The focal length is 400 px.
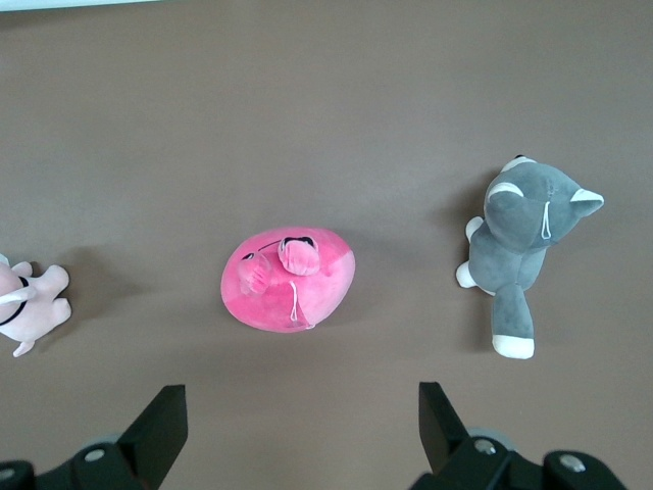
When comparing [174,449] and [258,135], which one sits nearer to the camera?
[174,449]

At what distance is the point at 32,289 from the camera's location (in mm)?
533

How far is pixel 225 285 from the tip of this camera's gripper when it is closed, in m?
0.38

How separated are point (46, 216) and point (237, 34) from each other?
1.405 ft

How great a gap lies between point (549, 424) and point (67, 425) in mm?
792

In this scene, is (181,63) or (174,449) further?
(181,63)

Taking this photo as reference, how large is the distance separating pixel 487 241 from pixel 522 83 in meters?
0.27

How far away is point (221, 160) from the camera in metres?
0.63

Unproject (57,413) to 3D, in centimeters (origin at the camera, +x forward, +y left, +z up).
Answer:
(64.9, 45.0, -27.8)

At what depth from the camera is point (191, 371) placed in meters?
0.64

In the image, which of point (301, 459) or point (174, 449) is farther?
point (301, 459)

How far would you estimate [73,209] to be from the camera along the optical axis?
0.64 metres

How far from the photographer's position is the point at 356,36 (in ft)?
2.04

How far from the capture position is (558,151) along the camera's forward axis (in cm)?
62.1

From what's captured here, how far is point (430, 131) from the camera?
2.049 feet

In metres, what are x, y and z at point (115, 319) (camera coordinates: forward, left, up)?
(0.642, 0.349, -0.118)

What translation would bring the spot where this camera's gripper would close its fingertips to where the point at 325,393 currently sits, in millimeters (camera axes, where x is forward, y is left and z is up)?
(478, -6, -179)

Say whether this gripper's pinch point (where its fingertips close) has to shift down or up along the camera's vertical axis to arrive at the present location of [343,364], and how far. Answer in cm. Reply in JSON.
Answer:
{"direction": "down", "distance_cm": 13.2}

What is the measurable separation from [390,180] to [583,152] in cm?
30.9

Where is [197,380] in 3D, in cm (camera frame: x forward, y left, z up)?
(64.4, 21.6, -21.9)

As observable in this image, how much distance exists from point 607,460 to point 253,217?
2.283 feet

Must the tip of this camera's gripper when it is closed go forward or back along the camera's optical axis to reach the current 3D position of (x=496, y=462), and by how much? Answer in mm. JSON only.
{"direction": "back", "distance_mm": 67}

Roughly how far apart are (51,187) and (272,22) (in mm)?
446

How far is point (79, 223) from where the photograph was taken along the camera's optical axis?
0.64 metres

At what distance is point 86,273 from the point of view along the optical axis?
640 mm
